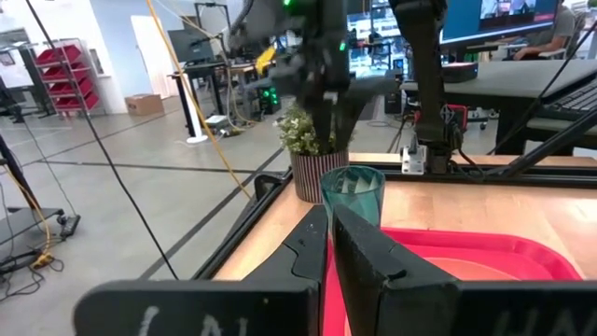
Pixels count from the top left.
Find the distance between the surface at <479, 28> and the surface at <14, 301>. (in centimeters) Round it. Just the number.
273
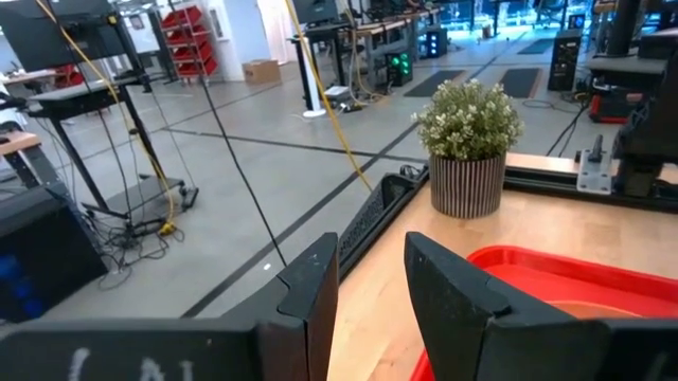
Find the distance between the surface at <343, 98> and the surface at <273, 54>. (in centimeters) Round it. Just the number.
252
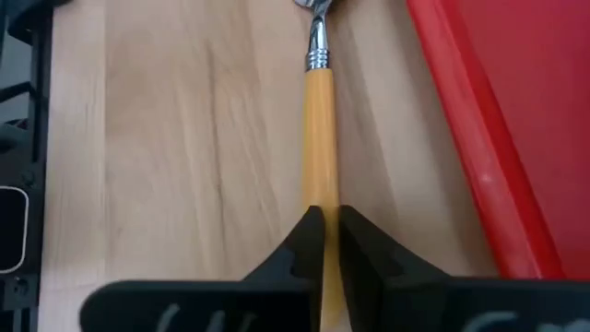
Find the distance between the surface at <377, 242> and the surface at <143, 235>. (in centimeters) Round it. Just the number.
9
